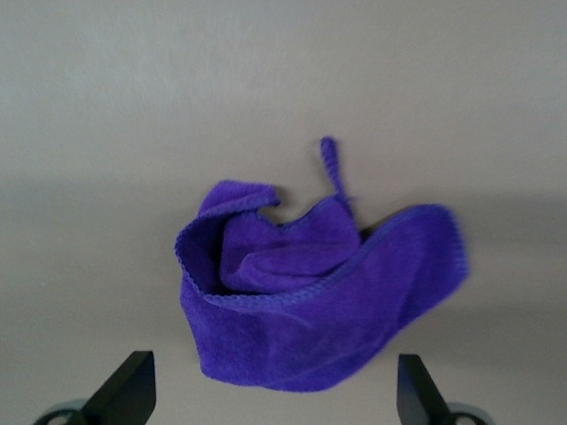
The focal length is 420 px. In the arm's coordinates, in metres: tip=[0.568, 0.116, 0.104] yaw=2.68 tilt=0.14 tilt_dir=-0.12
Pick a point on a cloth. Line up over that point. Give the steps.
Cloth: pixel (291, 303)
Going straight down, the gripper lands at: (296, 315)
Gap right in the picture ≈ -0.001 m
Gap up in the picture ≈ 0.007 m
Picture right, in the arm's axes = (cos(yaw), sin(yaw)) = (cos(2.68), sin(2.68)) = (-0.895, 0.445)
Picture up, in the arm's axes = (-sin(yaw), cos(yaw)) = (-0.445, -0.895)
Move = gap right × picture right + gap up × picture up = -0.001 × (-0.895, 0.445) + 0.007 × (-0.445, -0.895) = (-0.002, -0.007) m
Goal = tip + move = (0.568, 0.116) + (-0.002, -0.007) = (0.566, 0.109) m
Distance to move = √((-0.002)² + (-0.007)²) = 0.007 m
Lined up to begin with (within 0.02 m)? 0.007 < 0.02, so yes
